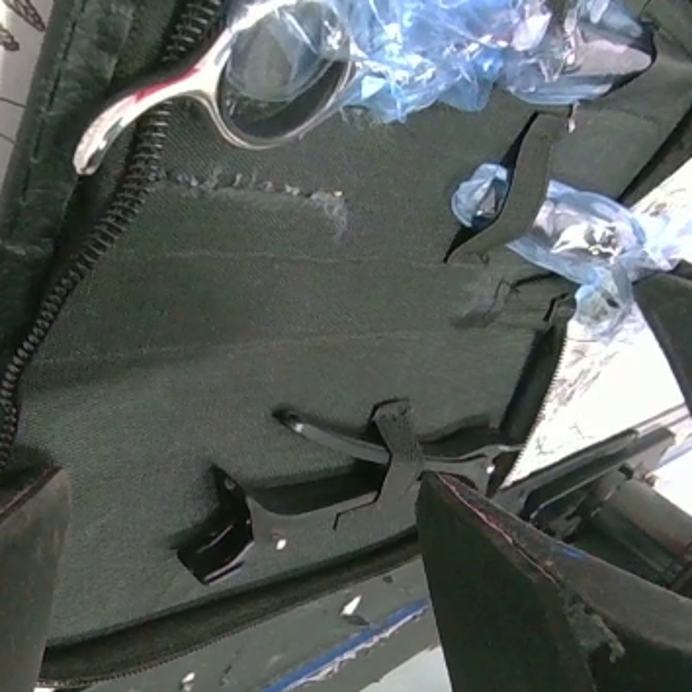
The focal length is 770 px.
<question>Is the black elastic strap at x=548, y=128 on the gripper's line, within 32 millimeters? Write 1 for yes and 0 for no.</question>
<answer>0</answer>
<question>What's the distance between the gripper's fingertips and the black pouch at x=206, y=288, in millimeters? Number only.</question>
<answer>39</answer>
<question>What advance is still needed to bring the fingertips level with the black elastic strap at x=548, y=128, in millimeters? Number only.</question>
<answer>83</answer>
